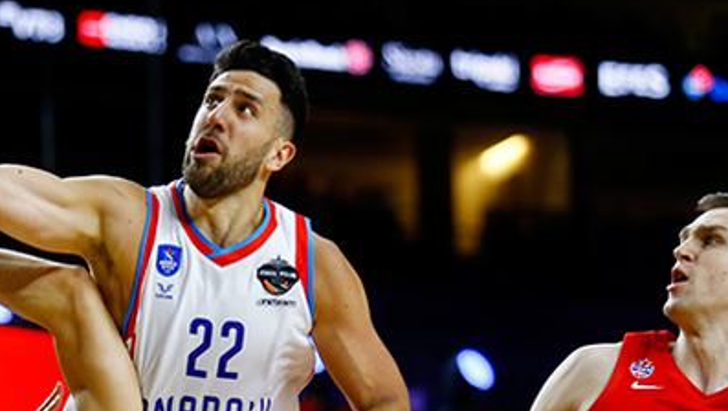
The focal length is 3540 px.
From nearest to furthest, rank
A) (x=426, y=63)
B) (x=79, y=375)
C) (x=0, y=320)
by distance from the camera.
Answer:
1. (x=79, y=375)
2. (x=0, y=320)
3. (x=426, y=63)

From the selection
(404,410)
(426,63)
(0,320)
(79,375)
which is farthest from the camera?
(426,63)

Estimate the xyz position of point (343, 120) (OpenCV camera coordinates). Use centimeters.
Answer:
(-20, -86, 3585)

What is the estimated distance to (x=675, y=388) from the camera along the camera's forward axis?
29.5ft

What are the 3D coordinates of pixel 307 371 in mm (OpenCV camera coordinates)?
(-158, 461, 9845)

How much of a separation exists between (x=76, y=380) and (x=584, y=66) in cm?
2674

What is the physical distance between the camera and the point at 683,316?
9.14 m

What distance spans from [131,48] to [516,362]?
14.3 ft

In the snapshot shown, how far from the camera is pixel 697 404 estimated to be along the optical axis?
890 centimetres

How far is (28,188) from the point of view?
885 cm

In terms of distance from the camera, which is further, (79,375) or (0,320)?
(0,320)

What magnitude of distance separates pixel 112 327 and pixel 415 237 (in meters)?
26.3

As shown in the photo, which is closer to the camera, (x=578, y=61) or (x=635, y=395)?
(x=635, y=395)

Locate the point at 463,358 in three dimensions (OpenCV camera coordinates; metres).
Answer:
(0.69, 1.06, 24.66)

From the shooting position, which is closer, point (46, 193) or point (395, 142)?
point (46, 193)

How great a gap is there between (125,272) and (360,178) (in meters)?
27.4

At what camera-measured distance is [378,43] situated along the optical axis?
111ft

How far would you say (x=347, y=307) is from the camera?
9.93 meters

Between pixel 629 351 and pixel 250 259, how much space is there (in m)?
1.08

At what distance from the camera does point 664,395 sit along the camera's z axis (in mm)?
8959

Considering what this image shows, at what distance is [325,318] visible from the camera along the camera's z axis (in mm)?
9927

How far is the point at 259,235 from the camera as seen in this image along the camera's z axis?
9691 millimetres

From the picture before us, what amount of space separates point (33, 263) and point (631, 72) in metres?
26.3
